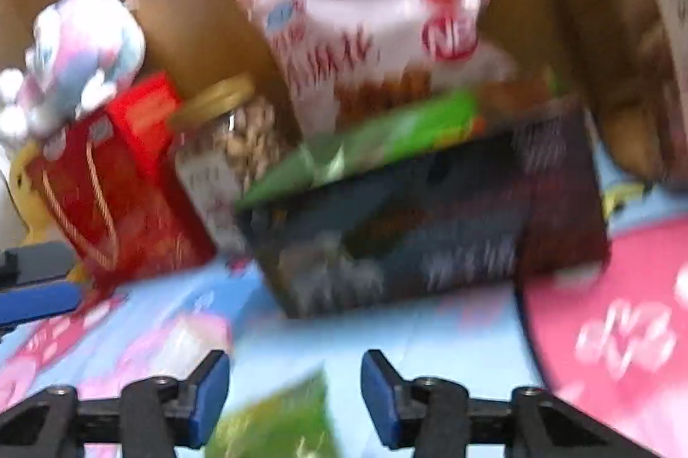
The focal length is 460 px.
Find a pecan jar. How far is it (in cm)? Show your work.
Location: (226, 142)
Edge pixels: (187, 193), (284, 139)
Apparent size = √((284 - 187)² + (193 - 139)²) = 111 px
True size ≈ 10.0 cm
Depth = focal length × true size / apparent size = 460 × 10.0 / 111 = 41.4 cm
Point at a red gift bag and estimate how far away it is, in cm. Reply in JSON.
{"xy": [116, 203], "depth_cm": 45.7}
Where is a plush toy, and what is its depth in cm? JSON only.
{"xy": [88, 52], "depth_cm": 40.6}
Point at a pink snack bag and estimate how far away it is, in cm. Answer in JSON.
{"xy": [371, 27], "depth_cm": 31.7}
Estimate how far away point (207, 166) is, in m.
0.390
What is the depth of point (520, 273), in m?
0.211
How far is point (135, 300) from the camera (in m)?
0.457
